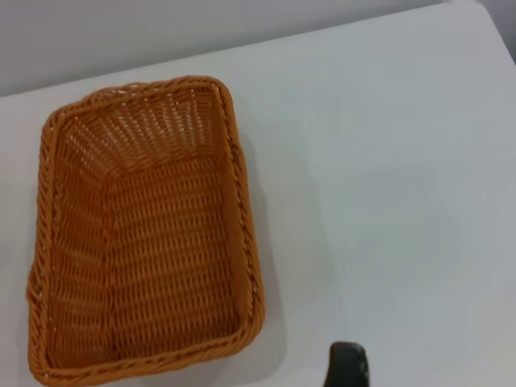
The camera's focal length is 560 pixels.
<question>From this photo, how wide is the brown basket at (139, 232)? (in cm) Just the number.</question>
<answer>19.6</answer>
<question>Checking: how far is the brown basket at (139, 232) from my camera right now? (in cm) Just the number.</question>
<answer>59.4</answer>
